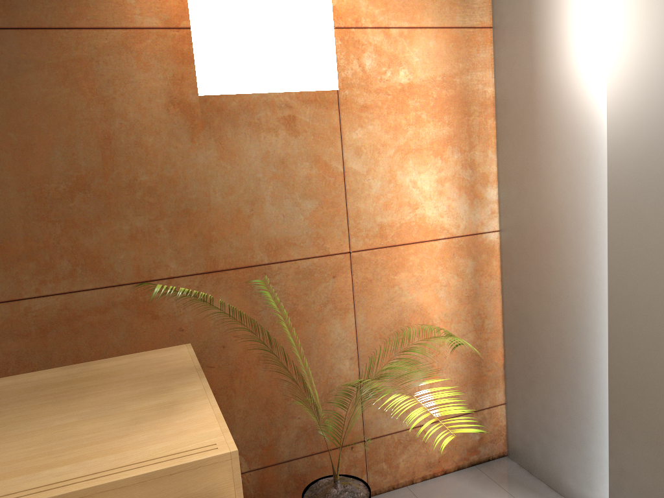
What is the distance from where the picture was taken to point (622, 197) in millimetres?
1985

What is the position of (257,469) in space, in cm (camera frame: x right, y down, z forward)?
(-33, 98, 257)

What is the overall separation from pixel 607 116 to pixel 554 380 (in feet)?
4.08

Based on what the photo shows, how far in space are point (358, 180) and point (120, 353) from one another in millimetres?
1238

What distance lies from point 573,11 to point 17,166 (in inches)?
86.1

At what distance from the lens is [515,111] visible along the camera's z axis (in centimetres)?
264

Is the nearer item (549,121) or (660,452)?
(660,452)

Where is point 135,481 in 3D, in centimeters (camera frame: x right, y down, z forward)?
(-47, 56, 139)

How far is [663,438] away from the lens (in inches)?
78.4

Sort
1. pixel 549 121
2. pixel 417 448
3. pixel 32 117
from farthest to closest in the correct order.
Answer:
pixel 417 448 > pixel 549 121 > pixel 32 117

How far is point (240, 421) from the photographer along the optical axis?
2.52m

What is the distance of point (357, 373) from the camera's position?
269 cm

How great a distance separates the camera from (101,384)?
6.58 ft

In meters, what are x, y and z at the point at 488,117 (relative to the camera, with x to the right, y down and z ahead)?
(0.75, -0.63, 2.77)

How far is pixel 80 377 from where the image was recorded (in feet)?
6.87

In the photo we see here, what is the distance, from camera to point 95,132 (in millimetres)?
2176

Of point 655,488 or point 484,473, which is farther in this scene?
point 484,473

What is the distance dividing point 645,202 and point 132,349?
1.97m

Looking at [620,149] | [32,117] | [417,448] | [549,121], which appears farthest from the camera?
[417,448]

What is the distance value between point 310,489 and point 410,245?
1165 millimetres

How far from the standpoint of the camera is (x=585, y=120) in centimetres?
226

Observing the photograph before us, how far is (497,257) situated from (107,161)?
186cm
